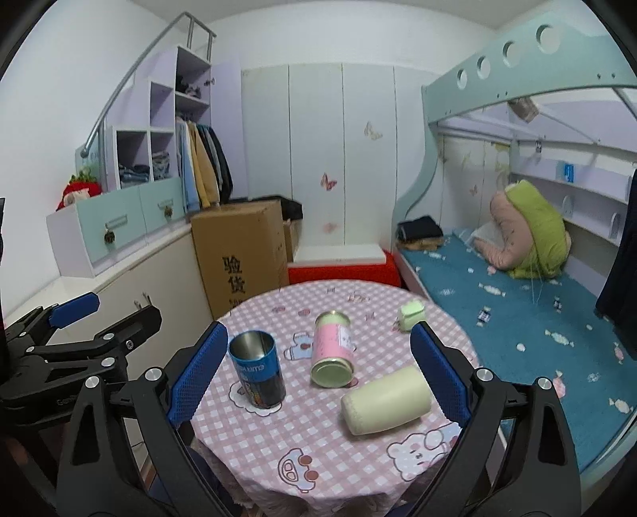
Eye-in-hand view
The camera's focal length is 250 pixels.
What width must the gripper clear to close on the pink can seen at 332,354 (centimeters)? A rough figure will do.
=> 7 centimeters
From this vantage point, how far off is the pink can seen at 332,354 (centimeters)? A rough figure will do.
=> 34 centimeters
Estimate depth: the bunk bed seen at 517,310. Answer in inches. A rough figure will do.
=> 34 inches
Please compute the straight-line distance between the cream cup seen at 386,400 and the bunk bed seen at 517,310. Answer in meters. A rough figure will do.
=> 1.06 meters
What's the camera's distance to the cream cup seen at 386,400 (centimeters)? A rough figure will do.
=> 25 centimeters
